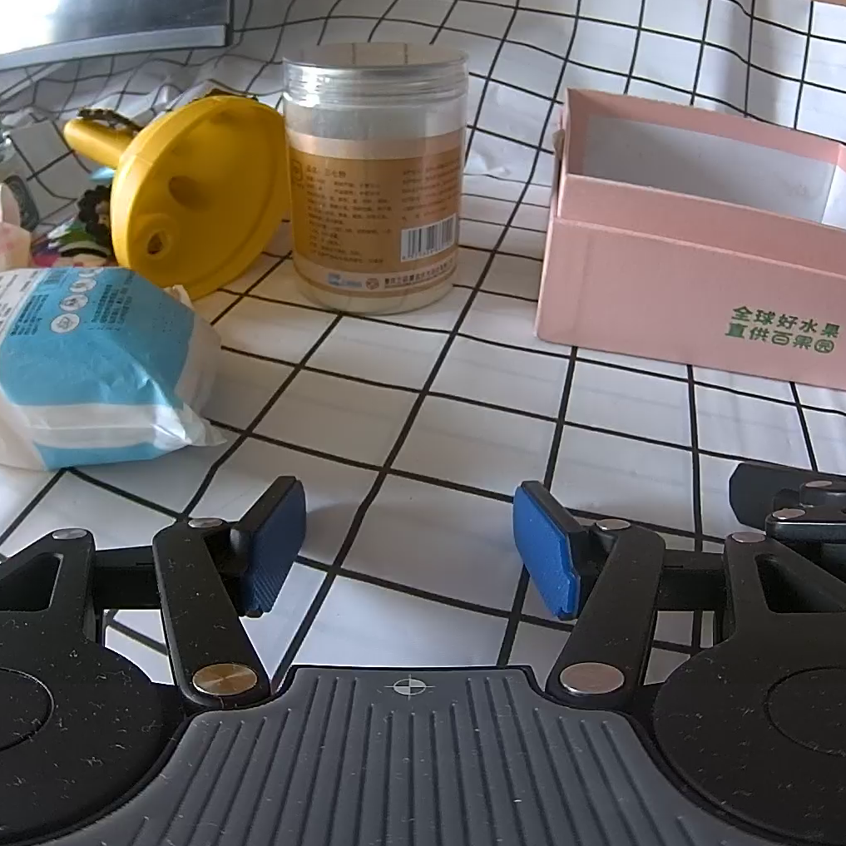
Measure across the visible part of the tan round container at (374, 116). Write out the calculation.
Physical size ~ 6.8 cm
Edges: (290, 178), (462, 178)
Size in the image = 462 - 290 = 172 px
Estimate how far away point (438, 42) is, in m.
0.407
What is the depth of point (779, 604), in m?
0.077
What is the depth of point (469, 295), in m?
0.270
